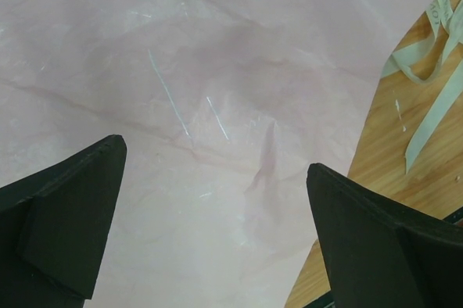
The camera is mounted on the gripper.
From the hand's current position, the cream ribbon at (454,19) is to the right.
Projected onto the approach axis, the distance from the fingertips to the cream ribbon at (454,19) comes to 29.1 cm.
